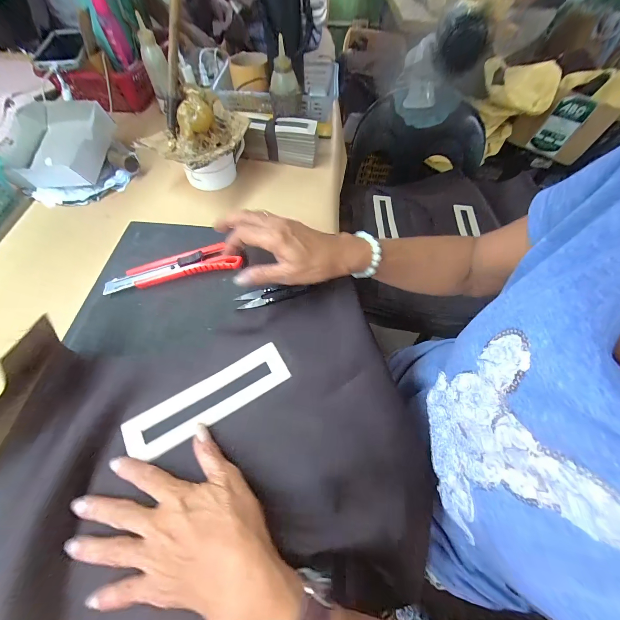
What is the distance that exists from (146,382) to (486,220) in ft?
2.609

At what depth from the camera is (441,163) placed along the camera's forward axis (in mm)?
794

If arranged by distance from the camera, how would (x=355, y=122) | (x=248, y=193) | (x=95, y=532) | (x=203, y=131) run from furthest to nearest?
(x=355, y=122), (x=248, y=193), (x=203, y=131), (x=95, y=532)

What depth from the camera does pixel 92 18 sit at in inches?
19.80

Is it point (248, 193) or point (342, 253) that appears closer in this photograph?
point (342, 253)

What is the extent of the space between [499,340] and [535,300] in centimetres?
3.5

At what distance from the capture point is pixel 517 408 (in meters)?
0.173

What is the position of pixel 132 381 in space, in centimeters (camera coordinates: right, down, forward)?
(-17.6, 7.1, 26.1)

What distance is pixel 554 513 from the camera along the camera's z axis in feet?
0.470

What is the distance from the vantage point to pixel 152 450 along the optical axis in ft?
0.770

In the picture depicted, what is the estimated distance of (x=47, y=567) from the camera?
0.193 metres

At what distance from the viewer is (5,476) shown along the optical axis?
0.215m

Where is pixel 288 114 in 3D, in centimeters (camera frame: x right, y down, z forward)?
(-3.6, -33.5, 45.0)

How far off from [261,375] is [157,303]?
0.510 feet

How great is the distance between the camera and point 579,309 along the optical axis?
158 millimetres

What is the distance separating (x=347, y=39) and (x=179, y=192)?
1.541 metres

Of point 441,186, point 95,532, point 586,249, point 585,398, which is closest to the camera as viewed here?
point 585,398

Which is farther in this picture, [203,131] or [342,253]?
[203,131]

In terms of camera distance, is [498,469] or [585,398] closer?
[585,398]

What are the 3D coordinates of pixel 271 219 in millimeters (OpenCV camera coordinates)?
(-39, -92, 267)

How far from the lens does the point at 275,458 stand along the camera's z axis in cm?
23.1

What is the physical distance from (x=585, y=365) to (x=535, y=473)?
6.9 cm

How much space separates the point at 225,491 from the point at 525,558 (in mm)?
193
